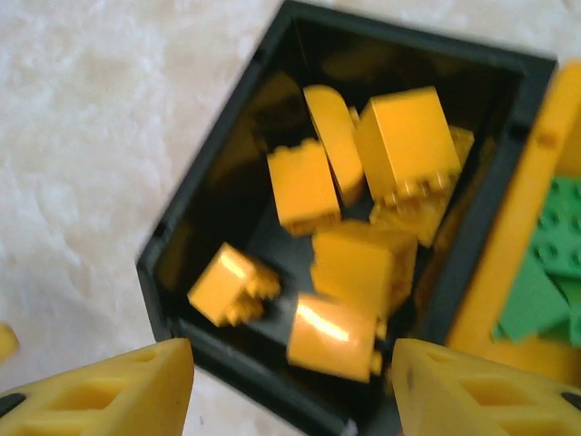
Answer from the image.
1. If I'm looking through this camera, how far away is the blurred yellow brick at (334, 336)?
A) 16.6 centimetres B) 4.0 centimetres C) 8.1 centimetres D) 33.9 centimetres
A
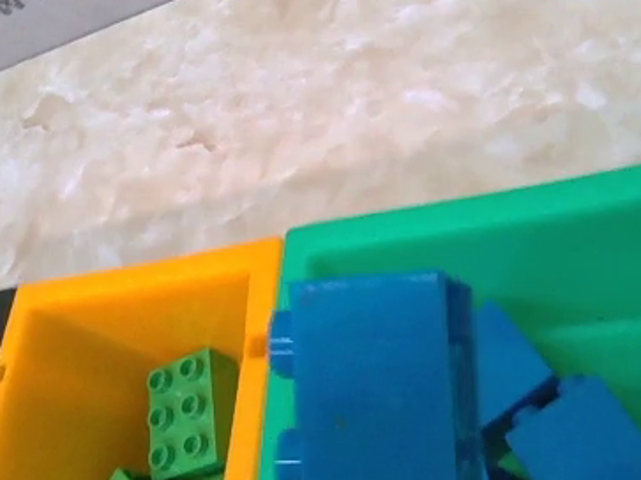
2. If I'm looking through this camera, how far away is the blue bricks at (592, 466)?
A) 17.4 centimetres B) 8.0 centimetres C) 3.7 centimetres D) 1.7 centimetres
A
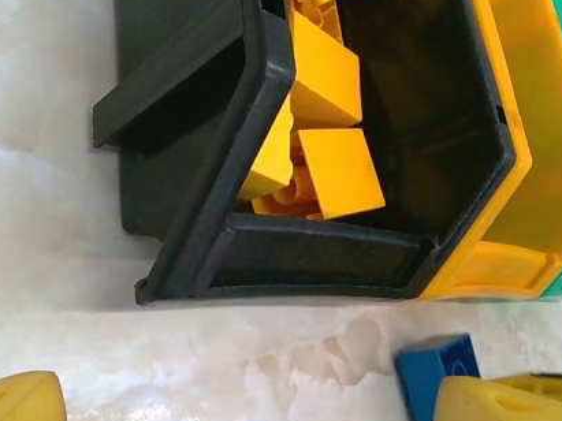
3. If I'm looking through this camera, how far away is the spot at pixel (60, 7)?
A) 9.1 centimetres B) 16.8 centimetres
B
